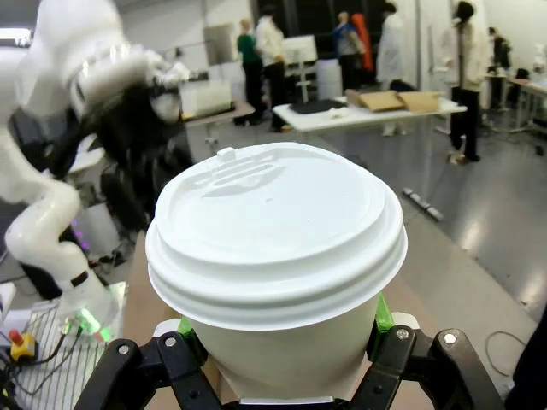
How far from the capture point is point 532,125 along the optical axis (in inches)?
142.92

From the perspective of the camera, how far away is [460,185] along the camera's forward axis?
2616 millimetres

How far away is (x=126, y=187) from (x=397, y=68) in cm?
368.0

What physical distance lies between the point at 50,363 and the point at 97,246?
5.623 ft

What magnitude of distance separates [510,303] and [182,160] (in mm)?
1936

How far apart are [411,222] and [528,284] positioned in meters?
1.037

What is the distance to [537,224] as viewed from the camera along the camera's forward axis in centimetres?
192.6

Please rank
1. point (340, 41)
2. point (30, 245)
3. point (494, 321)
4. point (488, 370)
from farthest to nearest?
1. point (340, 41)
2. point (494, 321)
3. point (488, 370)
4. point (30, 245)

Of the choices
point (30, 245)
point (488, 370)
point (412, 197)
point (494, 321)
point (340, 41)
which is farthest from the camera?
point (340, 41)

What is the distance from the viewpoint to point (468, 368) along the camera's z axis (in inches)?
3.07

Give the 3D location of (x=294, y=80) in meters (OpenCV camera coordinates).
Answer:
(0.330, -2.117, 4.735)

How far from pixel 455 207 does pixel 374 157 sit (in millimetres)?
1231

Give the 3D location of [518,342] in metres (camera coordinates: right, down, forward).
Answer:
(1.306, 0.699, 1.181)

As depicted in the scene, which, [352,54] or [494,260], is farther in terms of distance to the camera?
[352,54]

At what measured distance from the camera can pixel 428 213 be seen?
2302 mm

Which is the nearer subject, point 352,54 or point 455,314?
point 455,314

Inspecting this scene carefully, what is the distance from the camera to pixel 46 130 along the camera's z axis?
3.887 meters

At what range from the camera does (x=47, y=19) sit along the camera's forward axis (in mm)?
218

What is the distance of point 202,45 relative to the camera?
5.409 metres

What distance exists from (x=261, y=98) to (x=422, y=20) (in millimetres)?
2921

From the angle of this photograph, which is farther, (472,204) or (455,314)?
(472,204)

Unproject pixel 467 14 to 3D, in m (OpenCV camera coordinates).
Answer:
(1.852, -1.886, 2.130)

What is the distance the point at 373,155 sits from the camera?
3.357m
